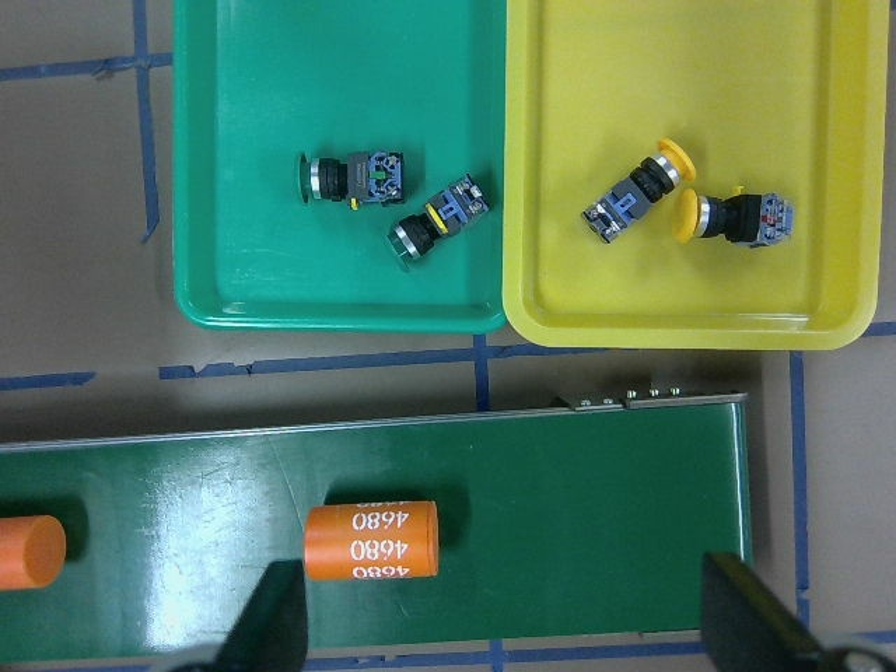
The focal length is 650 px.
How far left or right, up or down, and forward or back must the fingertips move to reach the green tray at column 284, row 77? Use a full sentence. In the tool frame, the green tray at column 284, row 77 is offset from the fingertips by 5.4 in to the left, 8.4 in up and 13.9 in forward.
